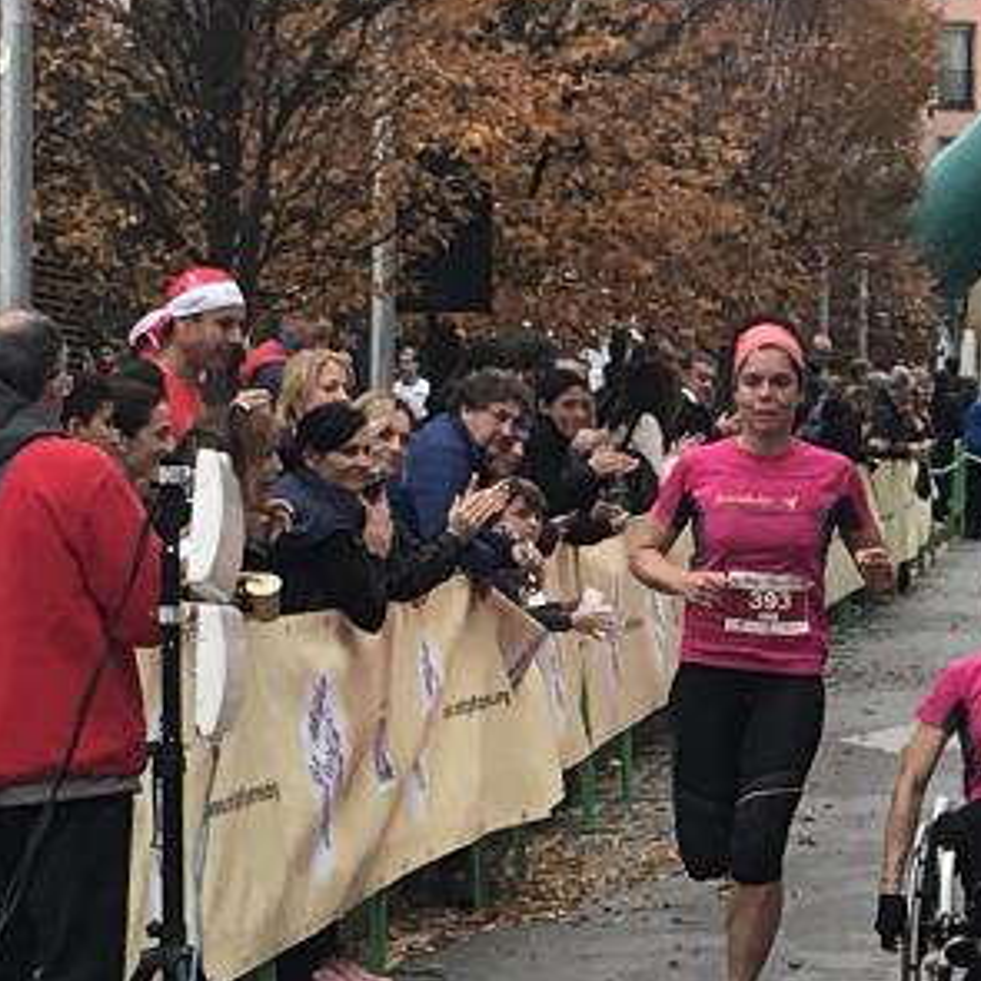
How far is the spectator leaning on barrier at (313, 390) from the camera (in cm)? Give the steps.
Edges: (294, 355), (294, 429)
Physical span ≈ 21.9 cm
Apparent span = 429 − 355 = 74 px
Focal length ≈ 3570 px
Distance = focal length × physical span / apparent span = 3570 × 21.9 / 74 = 1056.5 cm
